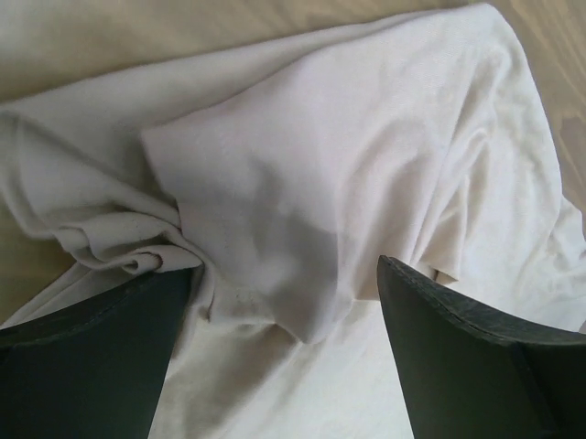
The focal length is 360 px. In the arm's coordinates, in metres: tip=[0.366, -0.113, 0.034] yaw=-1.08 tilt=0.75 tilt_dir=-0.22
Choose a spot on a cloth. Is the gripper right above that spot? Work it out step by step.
Cloth: pixel (318, 153)
Spot straight below the gripper: (272, 257)
Error right in the image ≈ 0.024 m
Error up in the image ≈ 0.043 m
Image right, in the arm's axes = (cos(yaw), sin(yaw)) = (cos(-1.08), sin(-1.08)) = (0.471, -0.882)
Image up, in the arm's axes = (-sin(yaw), cos(yaw)) = (0.882, 0.471)
Move = error right · image right + error up · image up = 0.024 · (0.471, -0.882) + 0.043 · (0.882, 0.471) = (0.049, -0.001) m
Goal = tip + move = (0.366, -0.113) + (0.049, -0.001) = (0.415, -0.114) m
Distance to move = √(0.049² + (-0.001)²) = 0.049 m
Lined up (within 0.02 m)? 0.049 ≥ 0.02, so no
